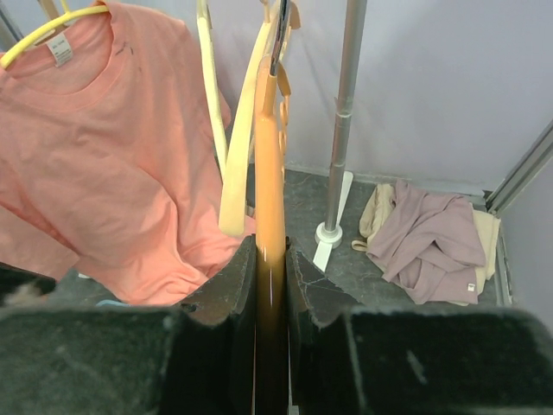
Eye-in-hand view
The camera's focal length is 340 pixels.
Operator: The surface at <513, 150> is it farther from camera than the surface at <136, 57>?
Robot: Yes
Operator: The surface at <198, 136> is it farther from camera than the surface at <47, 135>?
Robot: Yes
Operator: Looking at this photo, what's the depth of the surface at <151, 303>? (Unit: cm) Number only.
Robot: 57.3
